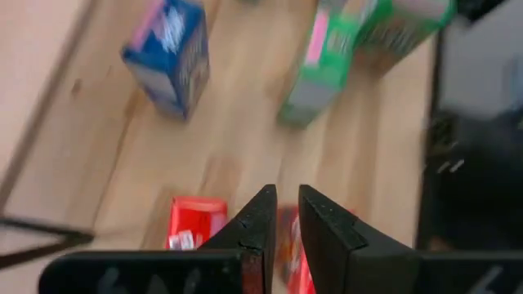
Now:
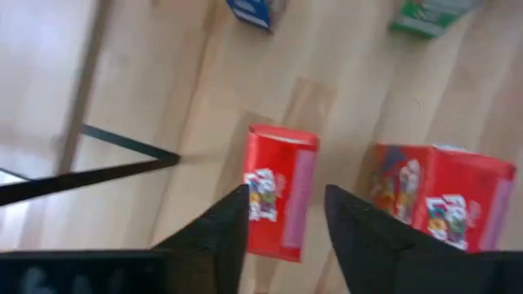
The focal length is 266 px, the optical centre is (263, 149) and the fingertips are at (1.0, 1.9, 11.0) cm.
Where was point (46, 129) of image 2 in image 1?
out of view
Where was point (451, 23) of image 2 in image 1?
[315, 116]
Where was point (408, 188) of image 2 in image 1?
[296, 239]
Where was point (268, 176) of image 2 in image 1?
[188, 238]
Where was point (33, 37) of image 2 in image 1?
out of view
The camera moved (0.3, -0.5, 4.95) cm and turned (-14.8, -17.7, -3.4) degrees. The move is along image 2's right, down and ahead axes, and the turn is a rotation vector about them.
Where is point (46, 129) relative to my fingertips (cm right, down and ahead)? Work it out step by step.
Match in image 1: out of view, so can't triangulate
Depth by eye: about 14.1 cm
Right of the camera: about -11.7 cm
Down from the camera: about -1.1 cm
From the fingertips = (right, down, depth) - fingertips = (-11.7, -1.1, 14.1) - (1.0, 1.9, 11.0) = (-12.7, -3.0, 3.1) cm
Would closing now pinch that exact spot? no
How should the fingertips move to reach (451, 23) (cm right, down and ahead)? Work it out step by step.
Match in image 1: (315, 116)
Lens distortion: small, but there's too little parallax to triangulate reliably
Depth by eye: about 20.3 cm
Right of the camera: about 14.6 cm
Down from the camera: about -9.8 cm
From the fingertips = (right, down, depth) - fingertips = (14.6, -9.8, 20.3) - (1.0, 1.9, 11.0) = (13.6, -11.7, 9.3) cm
Would closing now pinch that exact spot? no
